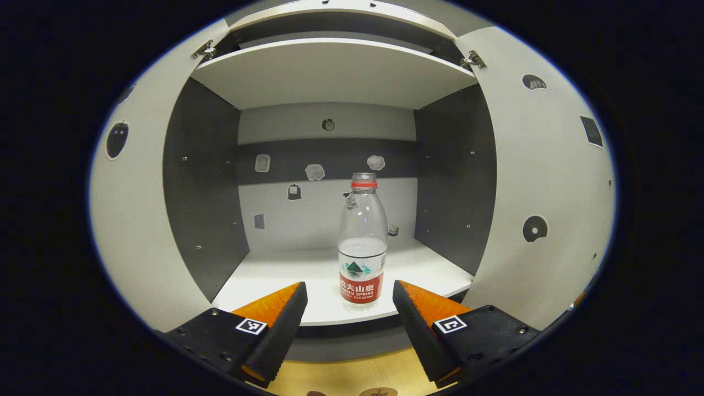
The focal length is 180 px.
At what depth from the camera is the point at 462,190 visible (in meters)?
0.318

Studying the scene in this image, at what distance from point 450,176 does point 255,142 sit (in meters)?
0.491

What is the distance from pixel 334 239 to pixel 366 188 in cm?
32.6

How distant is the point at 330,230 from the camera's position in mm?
475

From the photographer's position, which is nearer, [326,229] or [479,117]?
[479,117]

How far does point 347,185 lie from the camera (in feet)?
1.521

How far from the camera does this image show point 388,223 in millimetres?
507

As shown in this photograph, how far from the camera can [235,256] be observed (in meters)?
0.334

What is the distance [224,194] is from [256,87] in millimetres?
284

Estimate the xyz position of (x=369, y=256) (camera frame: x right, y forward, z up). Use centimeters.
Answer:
(2.0, 19.0, -7.3)

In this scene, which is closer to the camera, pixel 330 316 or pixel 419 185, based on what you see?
pixel 330 316

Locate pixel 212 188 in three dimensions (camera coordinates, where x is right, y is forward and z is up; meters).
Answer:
(-0.280, 0.270, 0.026)

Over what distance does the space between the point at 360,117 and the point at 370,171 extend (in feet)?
0.582

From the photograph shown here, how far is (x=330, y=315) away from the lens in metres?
0.214

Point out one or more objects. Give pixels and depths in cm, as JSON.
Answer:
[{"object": "bottle", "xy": [362, 241], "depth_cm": 19.1}]

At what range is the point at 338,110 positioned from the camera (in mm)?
420

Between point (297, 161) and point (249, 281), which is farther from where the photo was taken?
point (297, 161)

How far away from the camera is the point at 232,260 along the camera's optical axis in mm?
315
